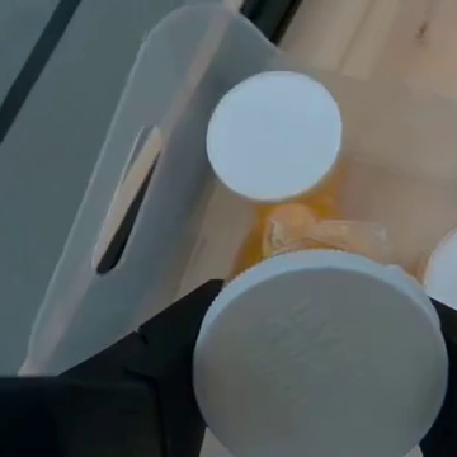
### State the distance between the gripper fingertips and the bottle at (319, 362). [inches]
1.6

